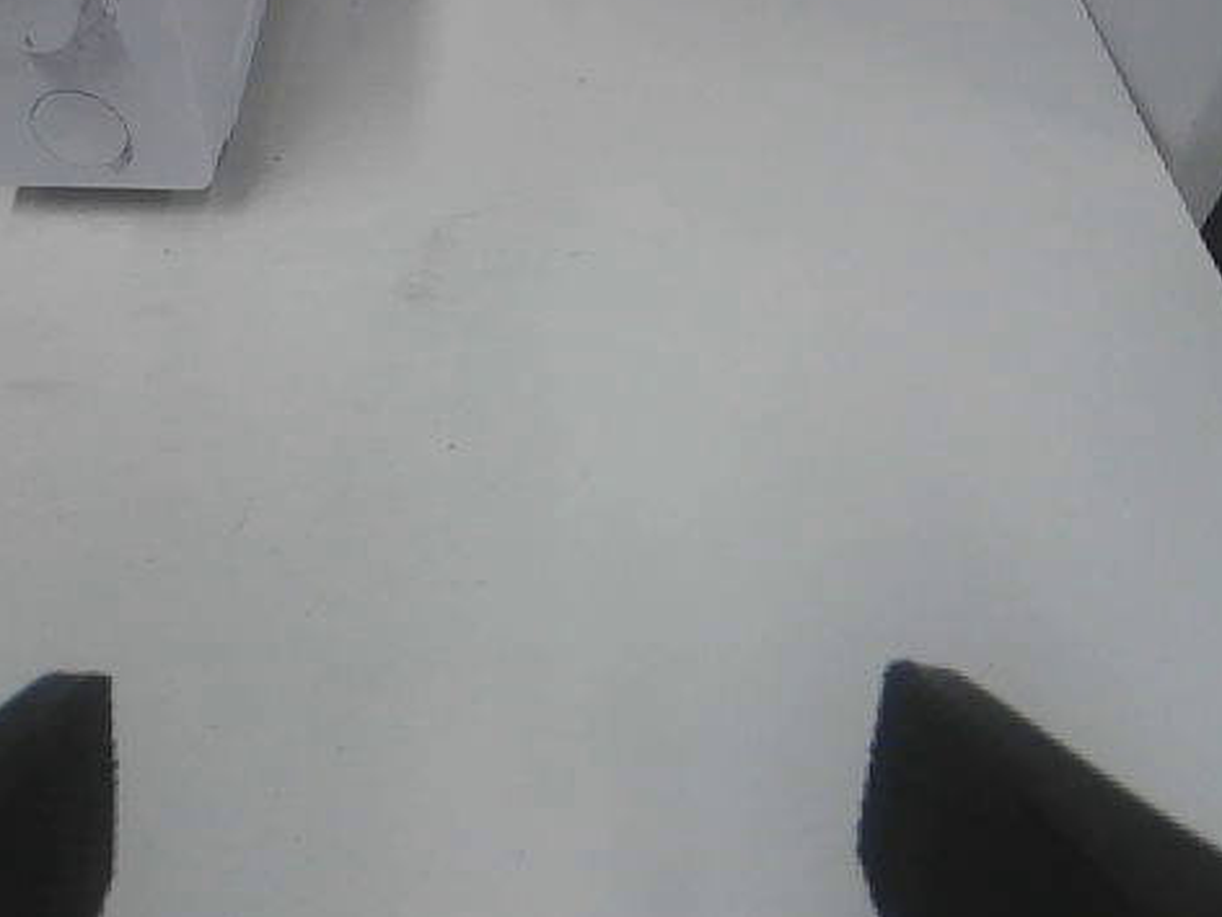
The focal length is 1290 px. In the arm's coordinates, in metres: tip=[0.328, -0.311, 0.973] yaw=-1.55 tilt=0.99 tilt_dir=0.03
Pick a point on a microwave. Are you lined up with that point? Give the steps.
Microwave: pixel (58, 9)
Spot straight below the gripper: below the image
Gap right in the image: about -0.142 m
Gap up in the image: about 0.329 m
Image right, in the arm's axes = (cos(yaw), sin(yaw)) = (cos(-1.55), sin(-1.55)) = (0.021, -1.000)
Image up, in the arm's axes = (-sin(yaw), cos(yaw)) = (1.000, 0.021)
Move = gap right * image right + gap up * image up = -0.142 * (0.021, -1.000) + 0.329 * (1.000, 0.021) = (0.326, 0.149) m
New position = tip + move = (0.328, -0.311) + (0.326, 0.149) = (0.654, -0.162) m
Length of the move = sqrt(0.326^2 + 0.149^2) = 0.358 m
Lined up (within 0.02 m)? 0.358 >= 0.02, so no
